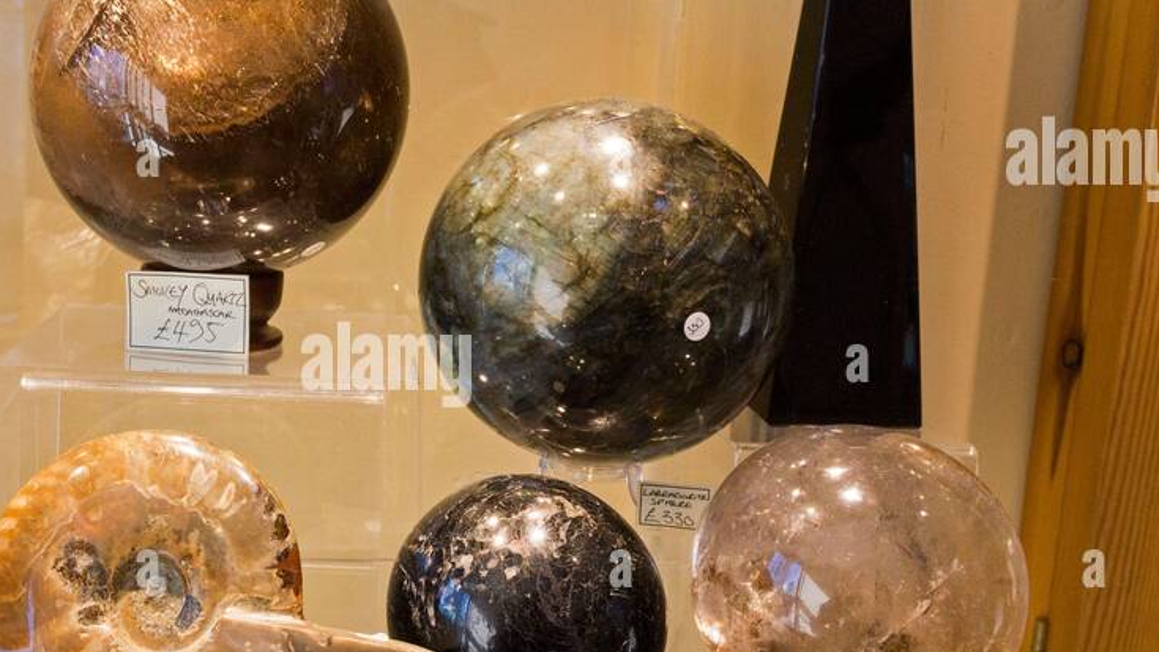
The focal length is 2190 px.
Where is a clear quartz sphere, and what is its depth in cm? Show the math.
Location: (857, 584)
Endpoints: (700, 526), (1016, 641)
Span in pixels = √((1016 − 700)² + (641 − 526)²) = 336 px
Physical span ≈ 9.8 cm
Distance from the camera = focal length × physical span / span in pixels = 2190 × 9.8 / 336 = 63.9 cm
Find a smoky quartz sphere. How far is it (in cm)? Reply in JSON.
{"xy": [219, 86], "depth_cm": 66.0}
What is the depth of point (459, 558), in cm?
64.8
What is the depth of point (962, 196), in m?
0.823
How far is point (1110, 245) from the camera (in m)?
0.793
